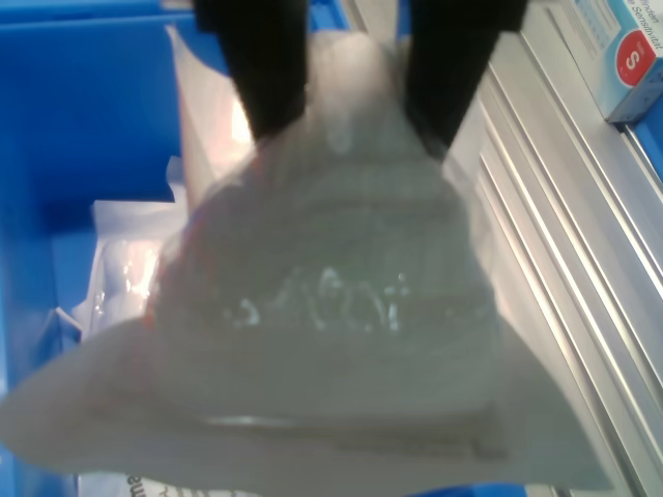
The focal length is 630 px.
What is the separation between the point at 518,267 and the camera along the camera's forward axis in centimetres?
37.8

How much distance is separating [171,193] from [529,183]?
0.742 ft

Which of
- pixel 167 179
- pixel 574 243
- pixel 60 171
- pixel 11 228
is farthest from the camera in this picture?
pixel 574 243

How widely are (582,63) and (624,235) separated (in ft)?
0.480

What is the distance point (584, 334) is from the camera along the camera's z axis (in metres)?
0.362

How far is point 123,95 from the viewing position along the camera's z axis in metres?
0.288

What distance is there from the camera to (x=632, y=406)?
34.5 cm

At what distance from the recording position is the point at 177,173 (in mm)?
329

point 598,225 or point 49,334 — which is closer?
point 49,334

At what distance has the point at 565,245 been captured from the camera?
1.285 feet

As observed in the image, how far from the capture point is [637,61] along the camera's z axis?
0.417 metres

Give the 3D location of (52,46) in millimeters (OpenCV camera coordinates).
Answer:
(-112, -78, 255)

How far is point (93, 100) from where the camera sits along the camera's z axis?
11.22 inches

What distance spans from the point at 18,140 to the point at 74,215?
5.7cm

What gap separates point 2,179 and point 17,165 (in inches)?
1.26

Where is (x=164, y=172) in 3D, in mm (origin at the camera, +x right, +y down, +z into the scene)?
(-90, -37, 340)

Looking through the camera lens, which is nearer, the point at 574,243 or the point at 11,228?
the point at 11,228

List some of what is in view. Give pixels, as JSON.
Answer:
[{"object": "bandage", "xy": [332, 342]}]
